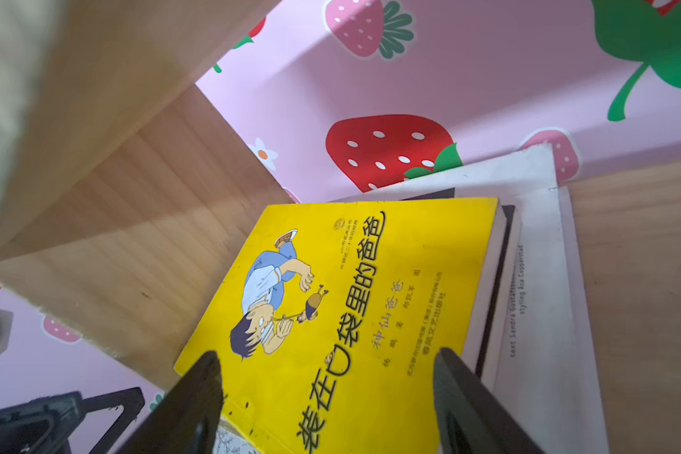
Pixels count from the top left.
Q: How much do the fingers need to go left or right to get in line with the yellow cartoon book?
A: Right 2.1 cm
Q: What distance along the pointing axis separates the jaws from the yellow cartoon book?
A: 10.0 cm
